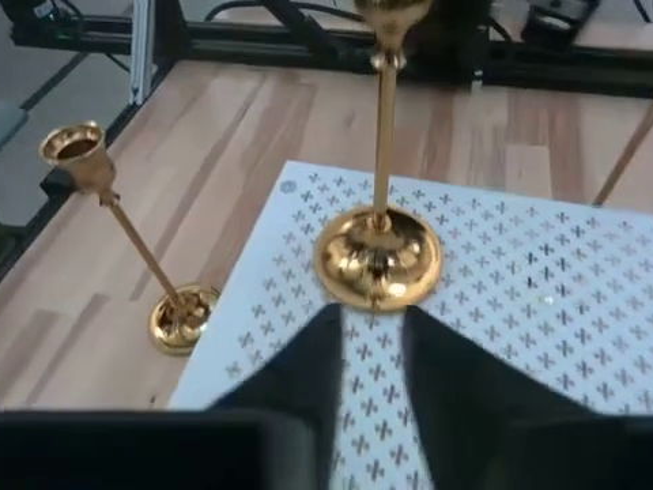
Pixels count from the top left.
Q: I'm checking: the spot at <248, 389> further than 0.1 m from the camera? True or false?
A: False.
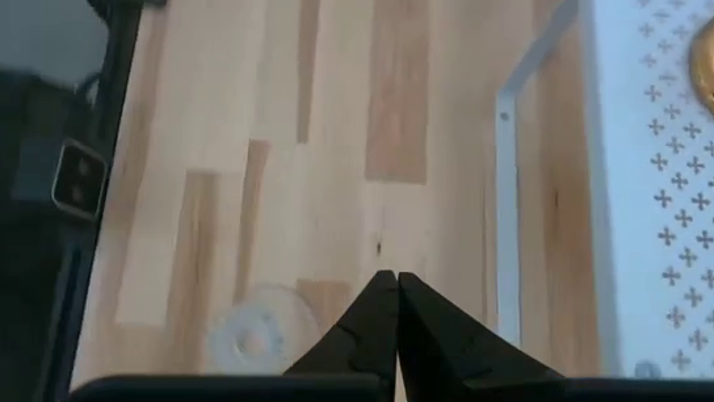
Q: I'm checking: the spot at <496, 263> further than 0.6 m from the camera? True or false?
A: False.
